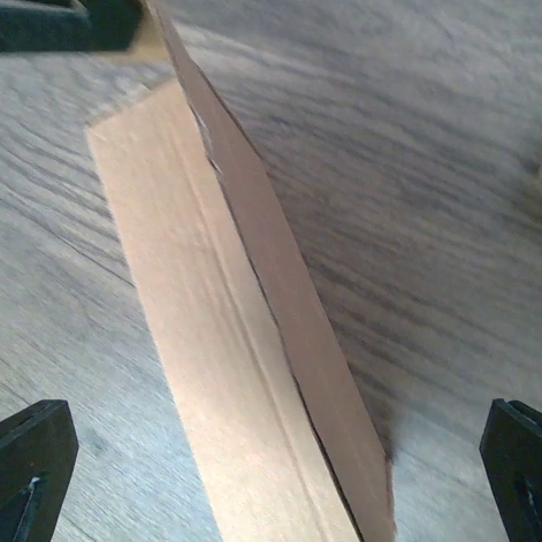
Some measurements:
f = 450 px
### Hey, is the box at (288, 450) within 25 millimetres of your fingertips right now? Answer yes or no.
no

